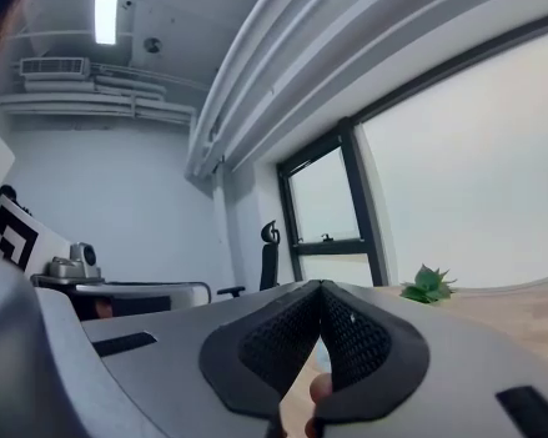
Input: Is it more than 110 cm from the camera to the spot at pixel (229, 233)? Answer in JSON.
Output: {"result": true}
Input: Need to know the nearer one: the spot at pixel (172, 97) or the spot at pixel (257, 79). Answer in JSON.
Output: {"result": "spot at pixel (257, 79)"}
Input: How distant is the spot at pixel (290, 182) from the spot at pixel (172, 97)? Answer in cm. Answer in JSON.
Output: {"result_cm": 200}
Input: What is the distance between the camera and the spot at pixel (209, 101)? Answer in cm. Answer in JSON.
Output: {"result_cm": 115}
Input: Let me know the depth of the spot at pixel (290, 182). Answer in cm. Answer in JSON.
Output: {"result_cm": 186}
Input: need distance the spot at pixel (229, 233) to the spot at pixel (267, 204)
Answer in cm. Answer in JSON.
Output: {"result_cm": 73}
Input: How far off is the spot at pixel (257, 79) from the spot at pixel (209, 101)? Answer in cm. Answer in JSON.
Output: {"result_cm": 39}
